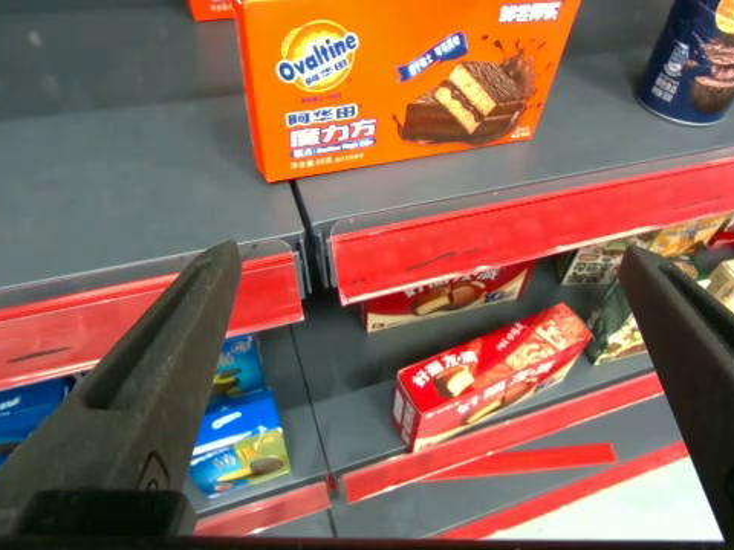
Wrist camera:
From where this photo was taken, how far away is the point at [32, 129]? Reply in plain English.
Seen from the camera, the point at [32, 129] lies at a depth of 12in.
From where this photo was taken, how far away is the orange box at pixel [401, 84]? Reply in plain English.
Seen from the camera, the orange box at pixel [401, 84] lies at a depth of 10in.
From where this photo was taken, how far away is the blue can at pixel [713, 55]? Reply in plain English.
Seen from the camera, the blue can at pixel [713, 55] lies at a depth of 12in.
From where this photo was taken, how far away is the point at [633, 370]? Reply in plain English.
Seen from the camera, the point at [633, 370] lies at a depth of 26in.
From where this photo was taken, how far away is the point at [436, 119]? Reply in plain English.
Seen from the camera, the point at [436, 119] lies at a depth of 11in.
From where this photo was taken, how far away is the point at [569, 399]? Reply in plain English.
Seen from the camera, the point at [569, 399] lies at a depth of 25in.
